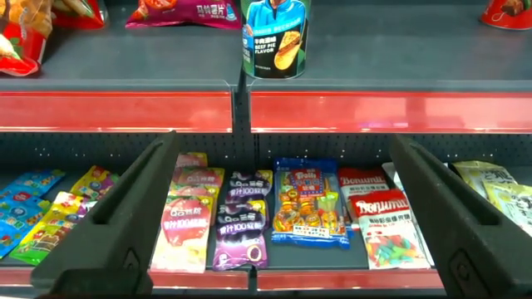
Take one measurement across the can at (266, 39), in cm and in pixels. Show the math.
Actual size: about 6.0 cm
Edge pixels: (243, 39), (306, 39)
Apparent size = 306 - 243 = 63 px
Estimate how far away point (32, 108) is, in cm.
26.2
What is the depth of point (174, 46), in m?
0.333
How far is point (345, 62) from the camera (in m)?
0.292
